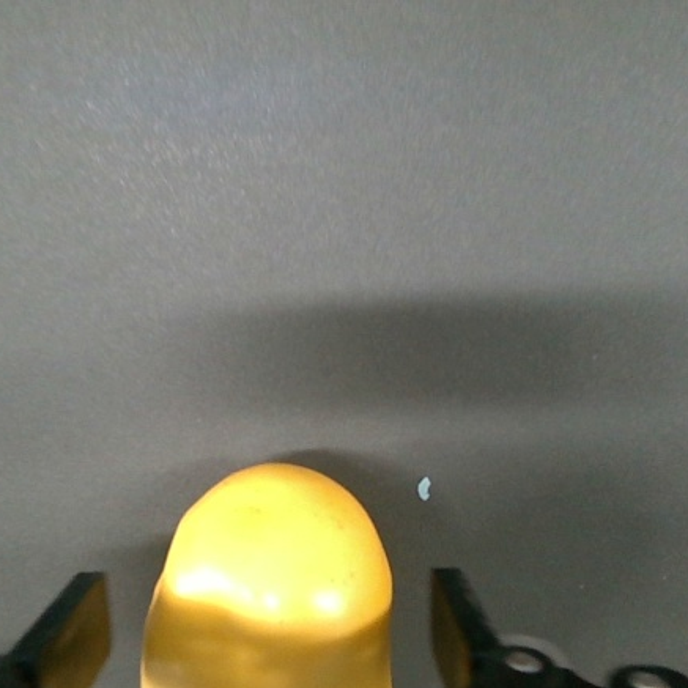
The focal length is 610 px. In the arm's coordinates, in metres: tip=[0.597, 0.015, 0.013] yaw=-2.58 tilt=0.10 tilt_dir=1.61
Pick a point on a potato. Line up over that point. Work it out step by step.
Potato: pixel (270, 606)
Spot straight below the gripper: (272, 615)
Error right in the image ≈ 0.002 m
Error up in the image ≈ 0.019 m
Image right, in the arm's axes = (cos(yaw), sin(yaw)) = (cos(-2.58), sin(-2.58)) = (-0.846, -0.533)
Image up, in the arm's axes = (-sin(yaw), cos(yaw)) = (0.533, -0.846)
Move = error right * image right + error up * image up = 0.002 * (-0.846, -0.533) + 0.019 * (0.533, -0.846) = (0.008, -0.017) m
Goal = tip + move = (0.597, 0.015) + (0.008, -0.017) = (0.605, -0.002) m
Length of the move = sqrt(0.008^2 + (-0.017)^2) = 0.019 m
Lined up before moving (within 0.02 m)? 0.019 < 0.02, so yes
